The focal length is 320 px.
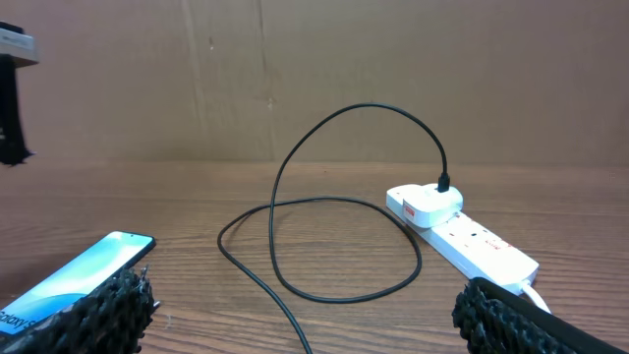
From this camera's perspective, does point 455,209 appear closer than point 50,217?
Yes

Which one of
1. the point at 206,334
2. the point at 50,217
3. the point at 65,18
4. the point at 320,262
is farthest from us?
the point at 65,18

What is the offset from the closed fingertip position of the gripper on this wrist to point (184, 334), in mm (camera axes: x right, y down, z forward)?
(-118, 113, 200)

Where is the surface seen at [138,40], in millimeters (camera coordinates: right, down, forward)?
(-327, -254, 595)

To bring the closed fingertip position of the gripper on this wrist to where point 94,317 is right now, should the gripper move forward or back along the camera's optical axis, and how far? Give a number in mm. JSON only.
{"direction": "back", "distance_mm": 25}

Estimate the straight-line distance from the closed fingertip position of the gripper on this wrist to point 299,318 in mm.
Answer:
234

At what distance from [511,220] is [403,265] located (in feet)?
0.609

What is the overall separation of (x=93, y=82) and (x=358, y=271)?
64.2 centimetres

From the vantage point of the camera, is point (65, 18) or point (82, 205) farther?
point (65, 18)

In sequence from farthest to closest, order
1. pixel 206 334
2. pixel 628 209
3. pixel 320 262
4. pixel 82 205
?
pixel 82 205
pixel 628 209
pixel 320 262
pixel 206 334

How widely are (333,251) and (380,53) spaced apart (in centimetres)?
35.3

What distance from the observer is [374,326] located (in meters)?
0.293

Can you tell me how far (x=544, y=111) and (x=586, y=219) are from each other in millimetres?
214

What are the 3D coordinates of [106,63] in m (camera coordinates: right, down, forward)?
(-0.403, -0.221, 0.621)

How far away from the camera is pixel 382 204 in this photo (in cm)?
48.6

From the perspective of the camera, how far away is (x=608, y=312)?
295 mm

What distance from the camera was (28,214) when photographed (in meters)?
0.505

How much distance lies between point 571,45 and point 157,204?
711mm

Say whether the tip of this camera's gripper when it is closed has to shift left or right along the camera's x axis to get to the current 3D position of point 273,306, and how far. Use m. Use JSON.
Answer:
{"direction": "left", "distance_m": 0.038}

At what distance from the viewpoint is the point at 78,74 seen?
0.638m

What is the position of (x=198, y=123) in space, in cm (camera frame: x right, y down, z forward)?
(-23.1, -10.6, 64.7)

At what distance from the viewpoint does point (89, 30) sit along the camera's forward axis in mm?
600

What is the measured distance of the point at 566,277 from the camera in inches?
13.15

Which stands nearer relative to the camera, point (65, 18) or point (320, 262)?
point (320, 262)

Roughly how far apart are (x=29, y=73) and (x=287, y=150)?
21.87 inches

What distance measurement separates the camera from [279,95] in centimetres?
60.2

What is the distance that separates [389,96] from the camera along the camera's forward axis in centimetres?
57.4
